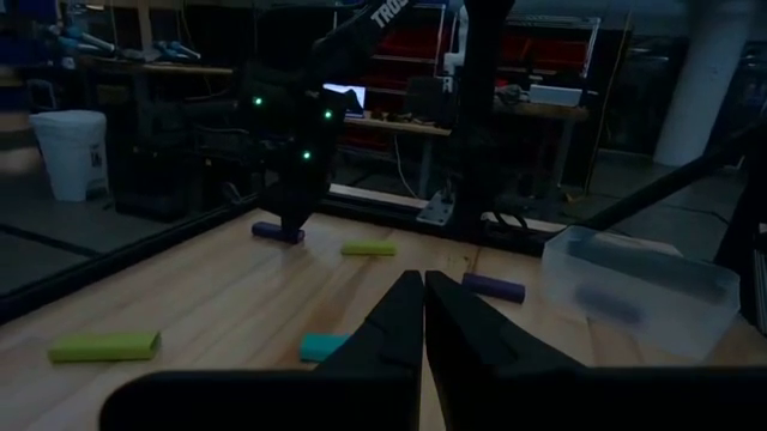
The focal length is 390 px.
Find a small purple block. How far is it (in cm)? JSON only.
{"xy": [501, 289], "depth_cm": 47.2}
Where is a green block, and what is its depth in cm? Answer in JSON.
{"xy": [121, 346], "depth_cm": 32.2}
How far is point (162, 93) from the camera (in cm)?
317.4
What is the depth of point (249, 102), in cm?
44.1
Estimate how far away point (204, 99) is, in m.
3.359
